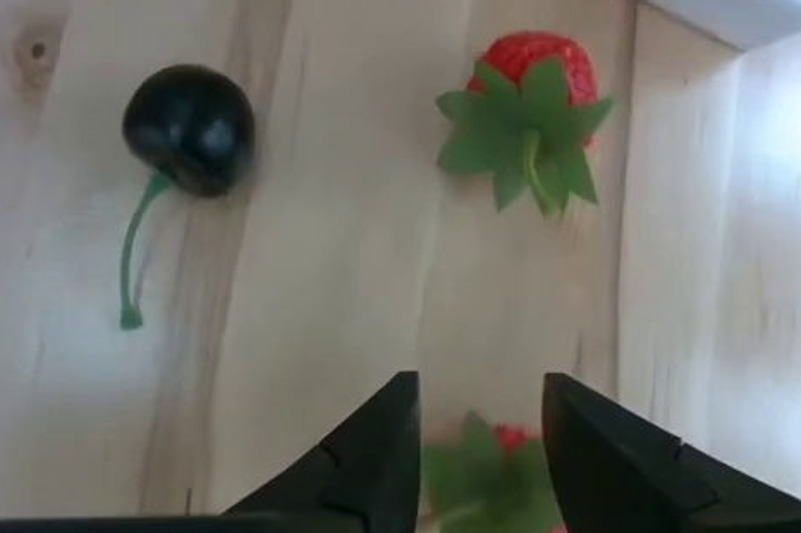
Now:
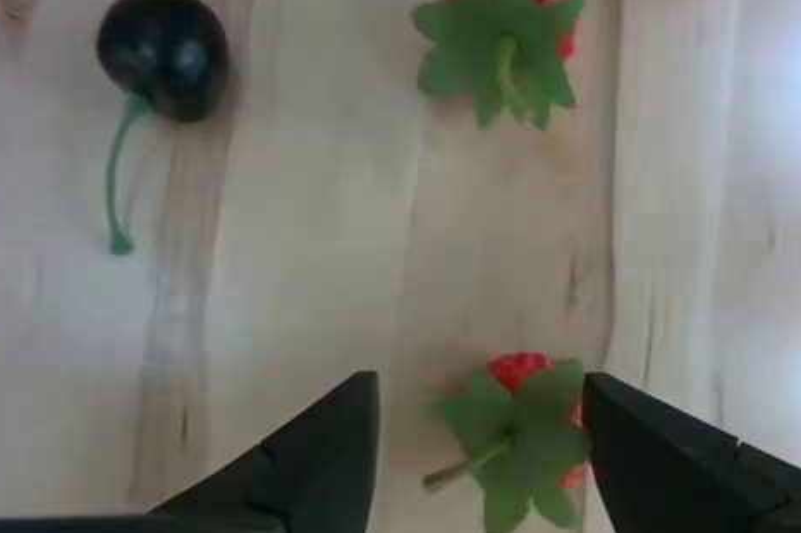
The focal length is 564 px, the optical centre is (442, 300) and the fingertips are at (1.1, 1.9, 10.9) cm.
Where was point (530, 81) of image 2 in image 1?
[551, 172]
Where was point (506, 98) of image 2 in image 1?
[530, 189]
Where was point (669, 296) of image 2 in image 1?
[669, 377]
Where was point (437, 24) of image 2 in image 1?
[461, 111]
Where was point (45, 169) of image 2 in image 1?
[56, 240]
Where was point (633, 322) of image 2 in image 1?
[635, 401]
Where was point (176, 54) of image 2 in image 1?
[203, 133]
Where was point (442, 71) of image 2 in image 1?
[463, 152]
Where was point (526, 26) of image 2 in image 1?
[552, 121]
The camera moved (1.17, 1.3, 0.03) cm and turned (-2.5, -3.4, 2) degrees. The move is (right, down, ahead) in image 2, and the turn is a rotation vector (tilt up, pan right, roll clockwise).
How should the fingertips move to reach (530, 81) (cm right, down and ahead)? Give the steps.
Same point in image 1: (551, 172)
Lens distortion: small
Corrected for the turn = (551, 172) rotated by (2.5, 3.4, -2) degrees = (582, 140)
Disparity in y = 140 - 81 = 59 px
Pixels from centre = 140 - 300 = -160 px
Depth = (focal length * move down - pixels from centre * move ahead) / disparity = (564 * 1.3 - (-160) * 0.03) / 59 = (733.2 - (-4.8)) / 59 = 738 / 59 = 12.5 cm
Right of the camera = (x - centre x) * depth / focal length = (530 - 442) * 12.5 / 564 = 2.0 cm
Down from the camera = (y - centre y) * depth / focal length = (81 - 300) * 12.5 / 564 = -4.9 cm
Offset = (right, down, depth) - fingertips = (2.0, -4.9, 12.5) - (1.1, 1.9, 10.9) = (0.9, -6.8, 1.6) cm
Would the fingertips close on that exact spot? no
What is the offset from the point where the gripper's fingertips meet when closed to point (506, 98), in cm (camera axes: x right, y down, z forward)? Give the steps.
Same point in image 1: (530, 189)
Lens distortion: small
Corrected for the turn = (530, 189) rotated by (2.5, 3.4, -2) degrees = (561, 158)
Disparity in y = 158 - 98 = 60 px
Pixels from centre = 158 - 300 = -142 px
Depth = (focal length * move down - pixels from centre * move ahead) / disparity = (564 * 1.3 - (-142) * 0.03) / 60 = (733.2 - (-4.26)) / 60 = 737.46 / 60 = 12.3 cm
Right of the camera = (x - centre x) * depth / focal length = (506 - 442) * 12.3 / 564 = 1.4 cm
Down from the camera = (y - centre y) * depth / focal length = (98 - 300) * 12.3 / 564 = -4.4 cm
Offset = (right, down, depth) - fingertips = (1.4, -4.4, 12.3) - (1.1, 1.9, 10.9) = (0.3, -6.3, 1.4) cm
Would the fingertips close on that exact spot? no
